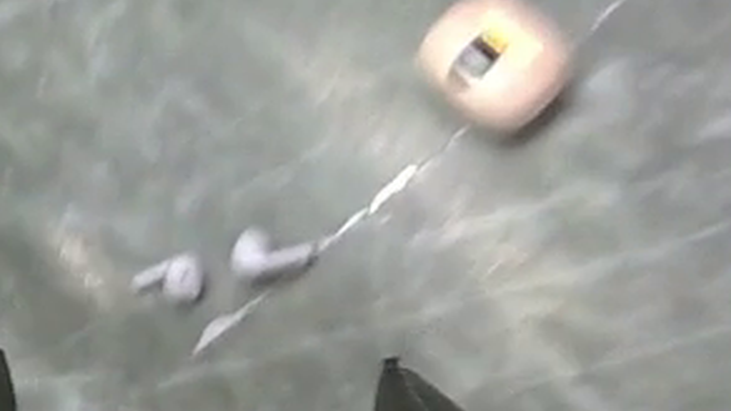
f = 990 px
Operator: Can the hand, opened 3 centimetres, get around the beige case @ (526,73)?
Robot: Nope
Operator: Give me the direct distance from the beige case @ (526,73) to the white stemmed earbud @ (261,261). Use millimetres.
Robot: 121 millimetres
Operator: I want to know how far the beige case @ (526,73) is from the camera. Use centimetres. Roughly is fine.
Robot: 36 centimetres
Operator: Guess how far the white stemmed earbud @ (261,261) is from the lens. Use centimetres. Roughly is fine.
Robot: 39 centimetres
